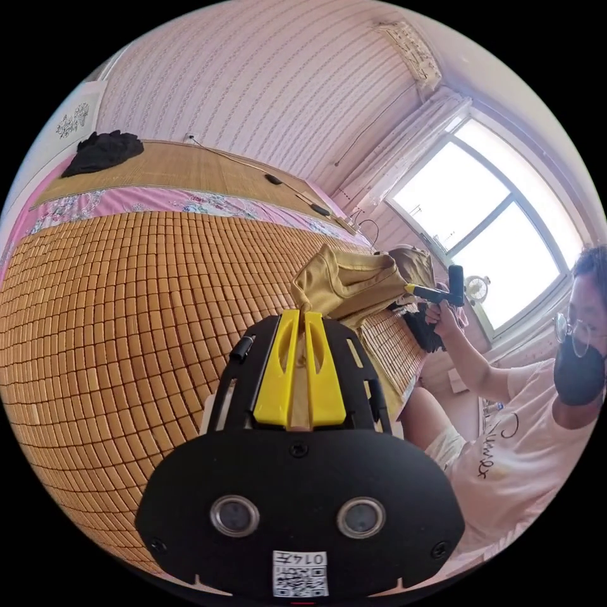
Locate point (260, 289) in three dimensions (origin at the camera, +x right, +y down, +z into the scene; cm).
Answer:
(-11.5, -5.2, 44.0)

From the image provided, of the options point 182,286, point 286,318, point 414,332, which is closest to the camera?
point 286,318

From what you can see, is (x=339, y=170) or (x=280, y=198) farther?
(x=339, y=170)

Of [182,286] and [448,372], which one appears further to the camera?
[448,372]

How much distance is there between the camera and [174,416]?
19.6 centimetres

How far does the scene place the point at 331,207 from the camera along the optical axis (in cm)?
133.3

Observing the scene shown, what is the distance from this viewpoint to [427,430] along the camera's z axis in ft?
1.445

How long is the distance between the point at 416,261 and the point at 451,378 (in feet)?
4.433

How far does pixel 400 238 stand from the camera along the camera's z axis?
159.5 cm

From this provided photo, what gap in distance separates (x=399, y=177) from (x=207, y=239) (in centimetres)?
194.1

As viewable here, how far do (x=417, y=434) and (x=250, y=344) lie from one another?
2.269 ft

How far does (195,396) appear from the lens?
9.18 inches

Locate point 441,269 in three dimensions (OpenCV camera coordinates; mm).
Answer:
(1304, -392, 1399)

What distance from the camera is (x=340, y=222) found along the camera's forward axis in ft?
3.894

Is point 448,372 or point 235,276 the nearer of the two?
point 235,276

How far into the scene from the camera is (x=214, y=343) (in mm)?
300

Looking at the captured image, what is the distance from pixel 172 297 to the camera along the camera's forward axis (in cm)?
29.3

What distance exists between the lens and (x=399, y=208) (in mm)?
1582

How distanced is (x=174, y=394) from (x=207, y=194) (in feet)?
2.251

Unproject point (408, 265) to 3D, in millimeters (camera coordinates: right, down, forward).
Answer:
(455, -197, 701)

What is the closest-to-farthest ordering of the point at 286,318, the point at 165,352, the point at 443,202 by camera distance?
the point at 286,318
the point at 165,352
the point at 443,202

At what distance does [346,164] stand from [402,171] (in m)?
0.603

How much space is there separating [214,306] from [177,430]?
0.790 feet
